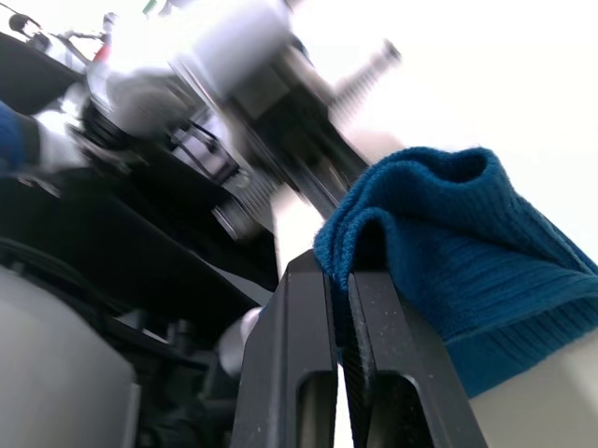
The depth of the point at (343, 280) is 7.6 centimeters.
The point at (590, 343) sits 10.8 centimeters from the camera.
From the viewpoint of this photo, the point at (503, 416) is 11.7 centimeters away.
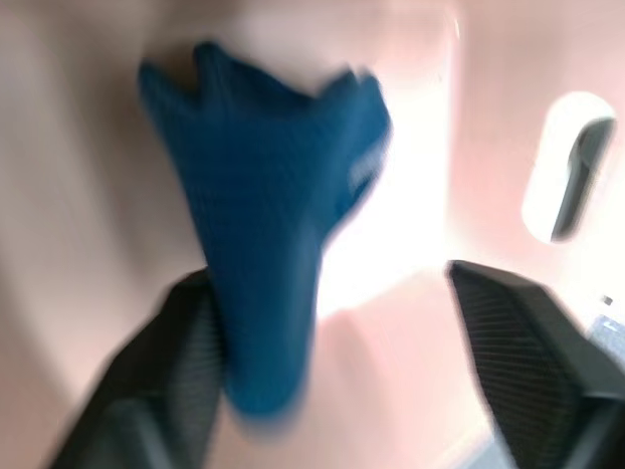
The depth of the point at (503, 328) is 7.6 centimeters.
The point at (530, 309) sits 7.1 centimeters from the camera.
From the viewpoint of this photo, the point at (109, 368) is 6.6 centimeters away.
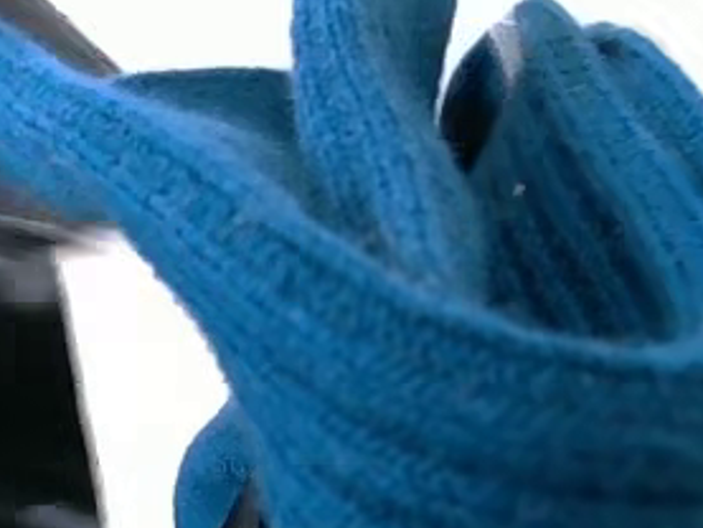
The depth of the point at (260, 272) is 5.2 centimeters.
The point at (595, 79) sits 6.7 centimeters from the camera.
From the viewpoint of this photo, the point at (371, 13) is 6.8 centimeters away.
